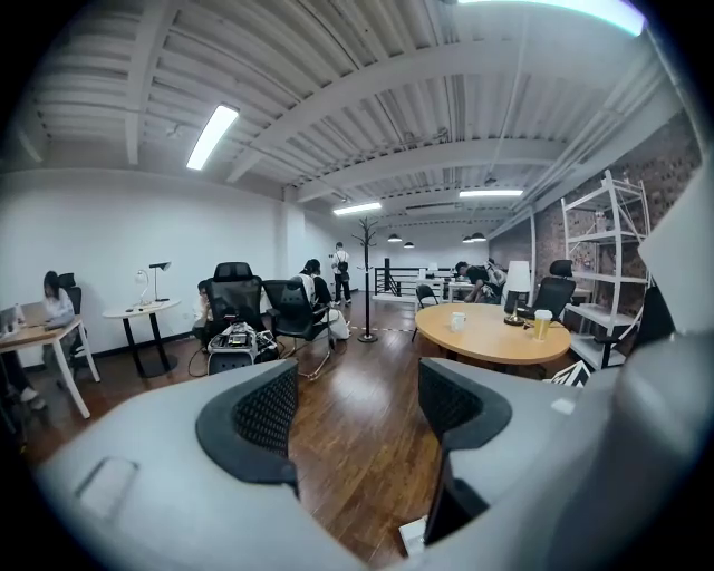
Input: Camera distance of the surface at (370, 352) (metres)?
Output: 1.906 m.
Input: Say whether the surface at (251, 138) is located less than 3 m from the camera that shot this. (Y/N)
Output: Y.
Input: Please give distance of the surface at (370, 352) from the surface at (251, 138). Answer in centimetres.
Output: 327.1 cm.
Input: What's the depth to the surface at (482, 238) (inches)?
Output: 157.8 in.
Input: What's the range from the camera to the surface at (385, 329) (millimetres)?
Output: 2631 mm.
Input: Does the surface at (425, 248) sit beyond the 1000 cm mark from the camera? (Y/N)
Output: N.
